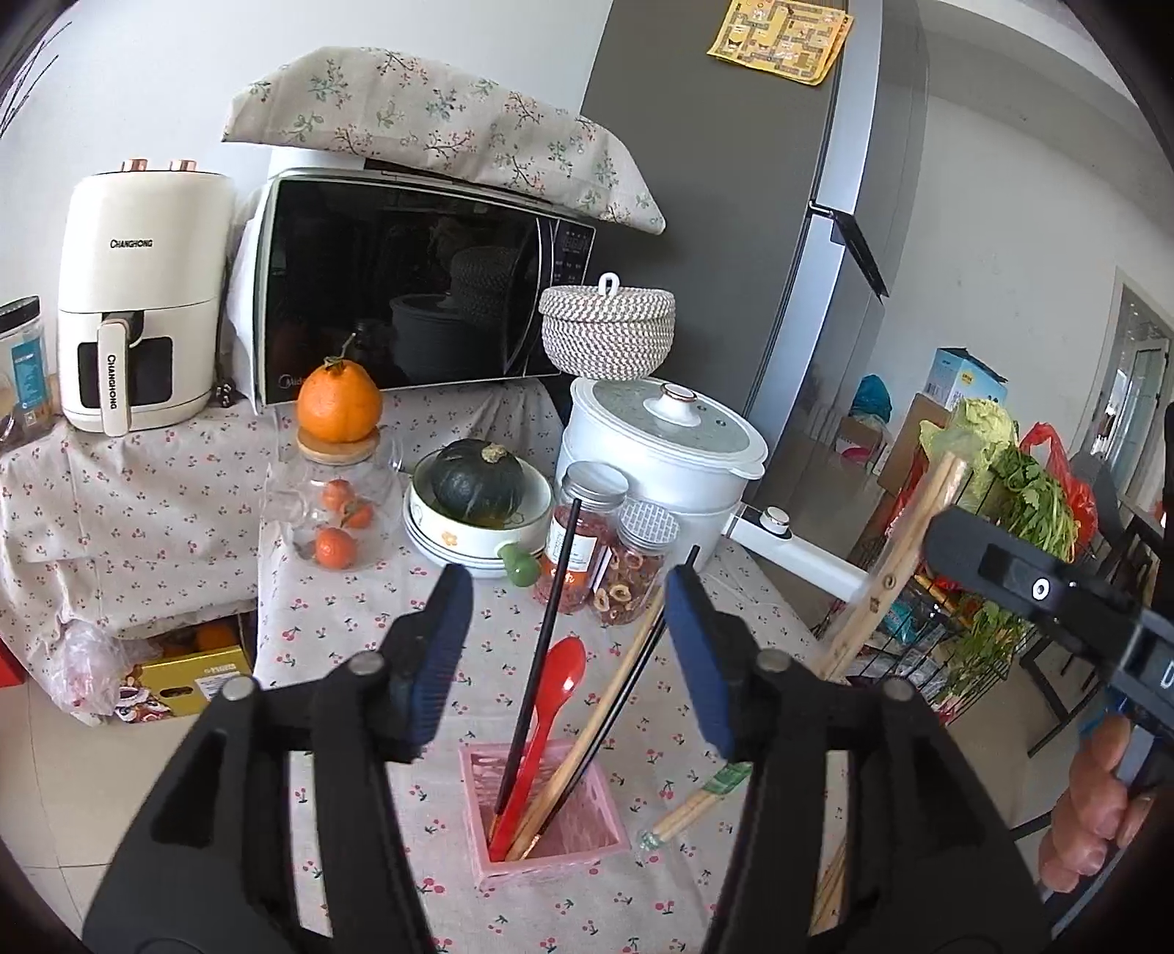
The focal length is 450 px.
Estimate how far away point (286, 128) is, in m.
0.241
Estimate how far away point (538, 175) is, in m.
0.471
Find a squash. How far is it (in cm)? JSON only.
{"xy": [478, 481], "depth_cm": 43.5}
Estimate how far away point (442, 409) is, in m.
0.637
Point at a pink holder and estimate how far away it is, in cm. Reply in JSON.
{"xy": [585, 833], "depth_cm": 20.1}
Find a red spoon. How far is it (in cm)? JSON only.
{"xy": [564, 664], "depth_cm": 21.8}
